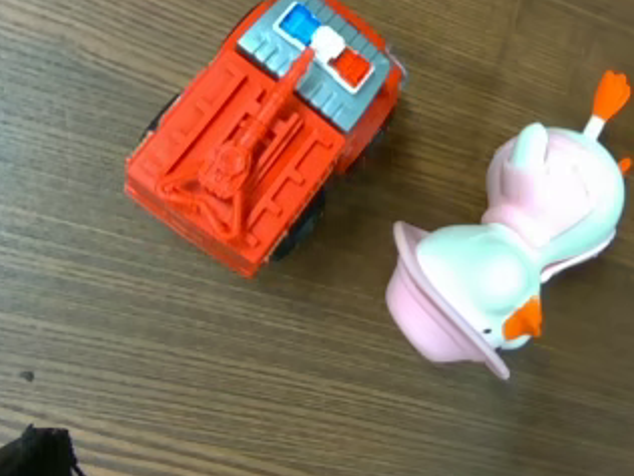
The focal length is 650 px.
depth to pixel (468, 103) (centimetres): 27.0
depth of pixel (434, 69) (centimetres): 26.8
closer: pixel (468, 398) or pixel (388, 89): pixel (388, 89)
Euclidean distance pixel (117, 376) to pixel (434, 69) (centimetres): 17.1
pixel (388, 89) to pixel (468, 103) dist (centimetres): 6.4
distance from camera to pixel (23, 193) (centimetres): 23.8
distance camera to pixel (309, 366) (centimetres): 25.0
